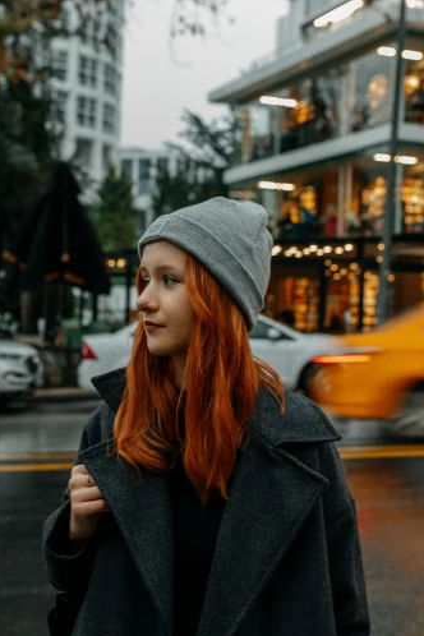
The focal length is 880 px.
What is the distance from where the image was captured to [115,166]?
79363 mm

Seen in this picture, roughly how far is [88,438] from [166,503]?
0.28 m

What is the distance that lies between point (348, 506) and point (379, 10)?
23.8 m

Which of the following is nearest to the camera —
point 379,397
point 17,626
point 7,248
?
point 17,626

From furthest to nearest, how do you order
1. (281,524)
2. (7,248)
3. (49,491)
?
(7,248)
(49,491)
(281,524)

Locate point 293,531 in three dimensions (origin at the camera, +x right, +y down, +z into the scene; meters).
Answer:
(0.16, 0.42, 1.74)

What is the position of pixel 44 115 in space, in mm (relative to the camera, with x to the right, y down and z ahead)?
(-4845, -5840, 25309)

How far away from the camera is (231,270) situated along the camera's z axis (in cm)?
182

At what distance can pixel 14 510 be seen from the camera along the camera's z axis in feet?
22.9

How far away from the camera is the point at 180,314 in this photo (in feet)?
5.96

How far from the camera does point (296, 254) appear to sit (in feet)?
90.1

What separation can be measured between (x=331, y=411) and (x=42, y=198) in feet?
23.0

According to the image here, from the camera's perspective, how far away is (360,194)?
29.1 metres

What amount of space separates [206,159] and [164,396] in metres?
48.5

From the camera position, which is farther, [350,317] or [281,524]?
[350,317]

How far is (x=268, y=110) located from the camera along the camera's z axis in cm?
3449

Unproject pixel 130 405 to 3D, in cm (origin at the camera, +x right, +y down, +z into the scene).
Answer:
(-17, 19, 189)

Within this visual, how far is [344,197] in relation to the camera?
1155 inches

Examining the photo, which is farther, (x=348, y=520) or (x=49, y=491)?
(x=49, y=491)

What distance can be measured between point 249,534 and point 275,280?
3188 cm

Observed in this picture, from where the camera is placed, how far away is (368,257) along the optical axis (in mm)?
24895

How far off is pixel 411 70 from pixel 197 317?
26921 mm

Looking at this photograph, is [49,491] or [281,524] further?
[49,491]
